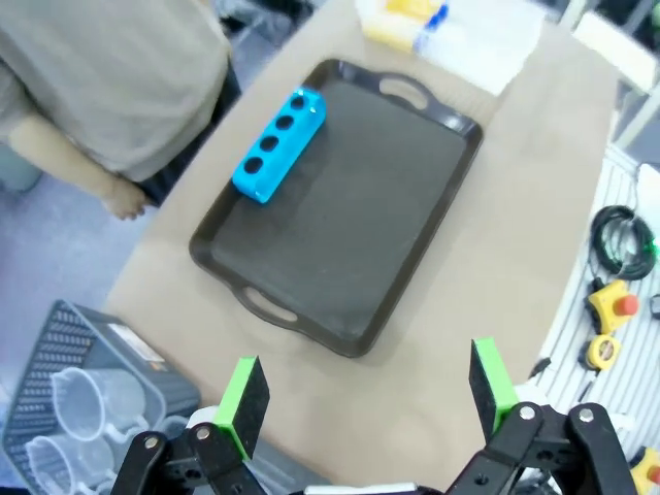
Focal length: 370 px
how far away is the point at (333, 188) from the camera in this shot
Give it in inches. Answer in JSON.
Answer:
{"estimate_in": 20.9}
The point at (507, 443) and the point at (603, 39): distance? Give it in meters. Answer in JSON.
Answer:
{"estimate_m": 1.310}
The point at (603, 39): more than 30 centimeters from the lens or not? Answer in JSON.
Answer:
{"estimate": true}
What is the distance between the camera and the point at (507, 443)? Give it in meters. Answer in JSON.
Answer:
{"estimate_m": 0.077}
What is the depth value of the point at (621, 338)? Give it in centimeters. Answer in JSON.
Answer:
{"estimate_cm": 57.1}
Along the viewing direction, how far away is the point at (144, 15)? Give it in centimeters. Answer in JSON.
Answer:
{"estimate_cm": 42.3}
